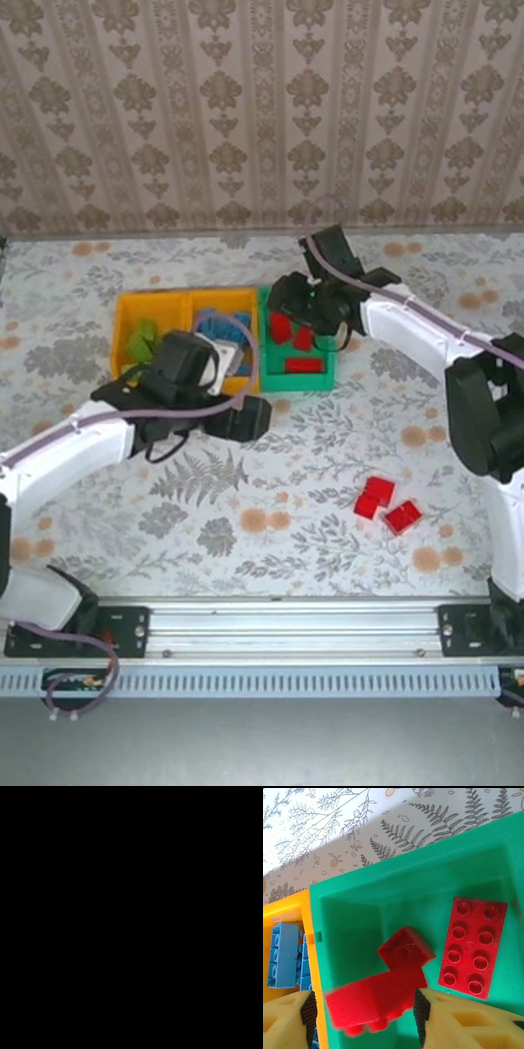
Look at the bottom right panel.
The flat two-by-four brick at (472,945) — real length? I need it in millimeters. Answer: That's around 62 millimeters.
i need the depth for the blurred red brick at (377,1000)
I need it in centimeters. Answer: Depth: 10 centimeters.
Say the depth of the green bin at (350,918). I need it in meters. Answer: The green bin at (350,918) sits about 0.15 meters away.
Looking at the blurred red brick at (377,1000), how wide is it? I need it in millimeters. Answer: Around 24 millimeters, I'd say.
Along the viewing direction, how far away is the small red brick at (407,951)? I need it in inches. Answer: That's 6 inches.
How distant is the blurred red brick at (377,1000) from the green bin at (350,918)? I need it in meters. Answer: Close to 0.07 meters.
